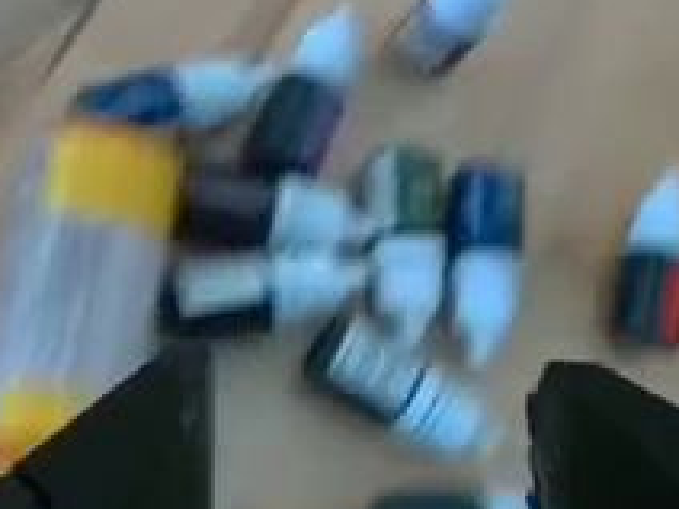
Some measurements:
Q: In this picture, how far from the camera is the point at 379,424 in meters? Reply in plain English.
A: The picture puts the point at 379,424 at a depth of 0.246 m.
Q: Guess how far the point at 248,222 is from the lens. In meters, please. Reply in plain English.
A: In camera coordinates, the point at 248,222 has a depth of 0.241 m.
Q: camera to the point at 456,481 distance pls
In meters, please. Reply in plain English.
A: The distance from the camera to the point at 456,481 is 0.256 m.
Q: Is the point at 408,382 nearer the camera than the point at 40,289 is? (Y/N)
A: N
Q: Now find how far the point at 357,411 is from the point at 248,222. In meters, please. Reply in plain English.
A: As the crow flies, the point at 248,222 to the point at 357,411 is 0.053 m.
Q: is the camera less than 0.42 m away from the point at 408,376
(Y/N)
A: Y
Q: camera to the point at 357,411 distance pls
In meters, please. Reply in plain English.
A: The range from the camera to the point at 357,411 is 0.252 m.
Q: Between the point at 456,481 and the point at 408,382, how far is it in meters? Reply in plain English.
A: The point at 408,382 and the point at 456,481 are 0.032 m apart.
